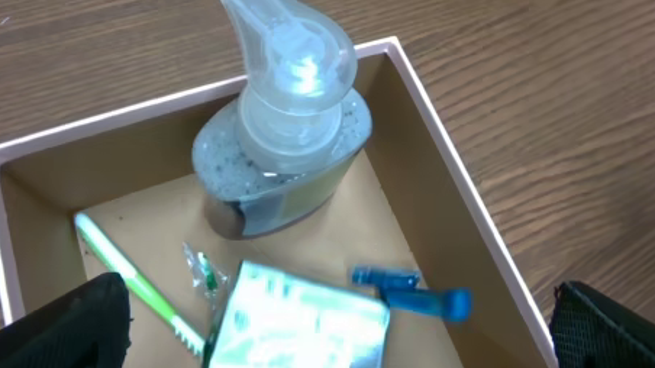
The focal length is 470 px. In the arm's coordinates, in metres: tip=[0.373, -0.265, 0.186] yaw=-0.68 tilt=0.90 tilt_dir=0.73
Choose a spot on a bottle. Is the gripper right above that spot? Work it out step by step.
Bottle: at (277, 145)
Where the gripper would land: (280, 325)
Gap right in the image ≈ -0.012 m
Gap up in the image ≈ 0.059 m
Image right, in the arm's axes = (cos(yaw), sin(yaw)) = (cos(-0.68), sin(-0.68)) = (0.778, -0.629)
Image up, in the arm's axes = (-sin(yaw), cos(yaw)) = (0.629, 0.778)
Move = gap right · image right + gap up · image up = -0.012 · (0.778, -0.629) + 0.059 · (0.629, 0.778) = (0.028, 0.053) m
New position = tip + move = (0.373, -0.265) + (0.028, 0.053) = (0.401, -0.212) m
Length of the move = √(0.028² + 0.053²) = 0.060 m
Lined up (within 0.02 m)? 0.060 ≥ 0.02, so no
